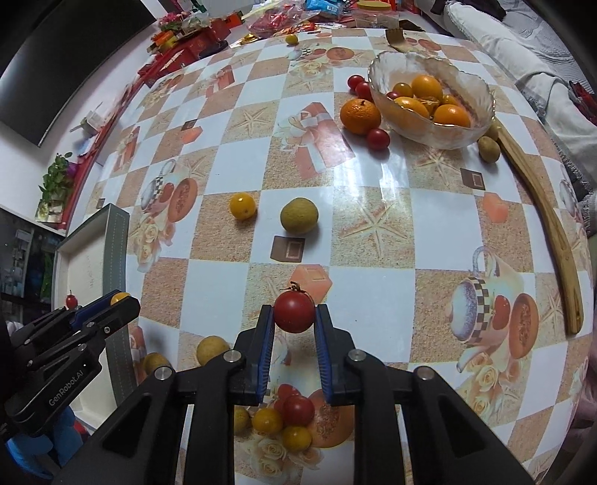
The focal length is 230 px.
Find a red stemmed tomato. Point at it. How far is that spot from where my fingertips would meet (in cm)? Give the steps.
Where the fingertips would meet: at (294, 317), depth ≈ 12.9 cm
Red stemmed tomato: at (294, 312), depth ≈ 11.1 cm
Ahead = object depth − fingertip depth = 11.1 − 12.9 = -1.8 cm
Right of the fingertips ≈ 0.0 cm
Down from the fingertips ≈ -0.8 cm
Total distance = √(ahead² + right² + down²) = √((-1.8)² + 0.0² + (-0.8)²) = 2.0 cm
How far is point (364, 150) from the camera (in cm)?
18.1
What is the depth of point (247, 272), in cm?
17.9
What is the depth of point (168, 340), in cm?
18.3
